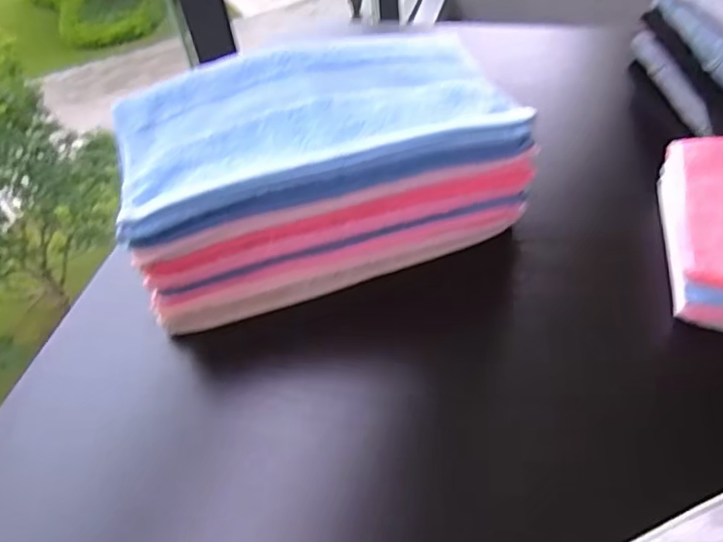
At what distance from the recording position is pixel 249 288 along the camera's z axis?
50.3cm

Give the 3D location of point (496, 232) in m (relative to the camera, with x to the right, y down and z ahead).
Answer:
(0.131, -0.038, 0.556)

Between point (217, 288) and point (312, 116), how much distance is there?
0.166 metres

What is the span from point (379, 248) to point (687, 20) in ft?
1.447

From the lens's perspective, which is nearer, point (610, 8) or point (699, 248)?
point (699, 248)

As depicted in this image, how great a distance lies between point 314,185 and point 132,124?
184 millimetres

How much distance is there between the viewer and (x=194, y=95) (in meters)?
0.511

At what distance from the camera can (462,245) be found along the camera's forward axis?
0.555m

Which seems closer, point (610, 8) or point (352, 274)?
point (352, 274)

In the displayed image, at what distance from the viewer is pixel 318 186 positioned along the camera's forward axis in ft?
1.485

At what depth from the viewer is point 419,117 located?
0.482m

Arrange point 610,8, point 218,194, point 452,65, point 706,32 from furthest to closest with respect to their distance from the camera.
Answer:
point 610,8 → point 706,32 → point 452,65 → point 218,194

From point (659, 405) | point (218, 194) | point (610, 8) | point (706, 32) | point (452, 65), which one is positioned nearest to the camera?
point (218, 194)

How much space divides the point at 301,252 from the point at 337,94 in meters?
0.139

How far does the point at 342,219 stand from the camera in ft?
1.602

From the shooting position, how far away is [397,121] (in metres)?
0.475

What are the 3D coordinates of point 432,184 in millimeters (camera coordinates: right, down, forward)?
(59, -72, 479)

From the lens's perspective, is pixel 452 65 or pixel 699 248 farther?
pixel 452 65

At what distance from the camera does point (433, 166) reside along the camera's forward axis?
0.468 metres

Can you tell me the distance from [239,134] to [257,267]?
0.366ft

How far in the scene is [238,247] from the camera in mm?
472

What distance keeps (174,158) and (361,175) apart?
151 mm

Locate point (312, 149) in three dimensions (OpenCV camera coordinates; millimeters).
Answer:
(-39, -95, 452)
